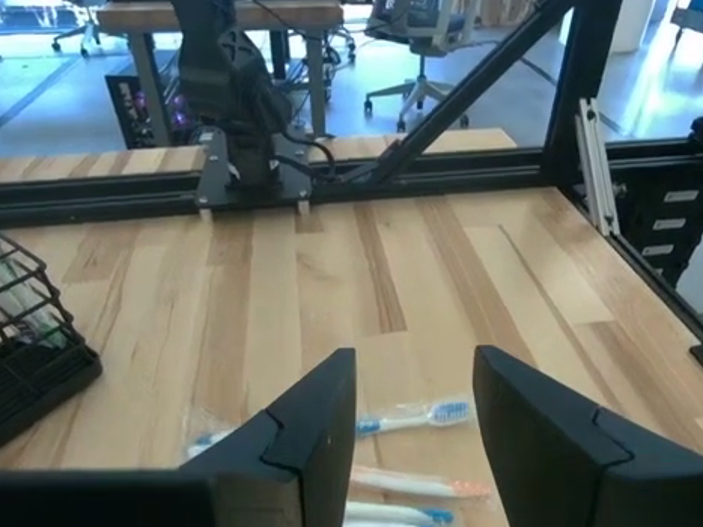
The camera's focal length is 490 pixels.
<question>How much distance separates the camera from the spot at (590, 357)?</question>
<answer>368 mm</answer>
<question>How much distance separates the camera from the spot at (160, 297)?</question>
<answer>443 mm</answer>
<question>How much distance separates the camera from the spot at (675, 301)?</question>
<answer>416 mm</answer>
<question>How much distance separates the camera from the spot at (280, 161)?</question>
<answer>549 mm</answer>
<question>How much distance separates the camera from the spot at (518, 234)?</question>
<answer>507 mm</answer>
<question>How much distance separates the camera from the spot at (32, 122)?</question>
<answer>2878 mm</answer>
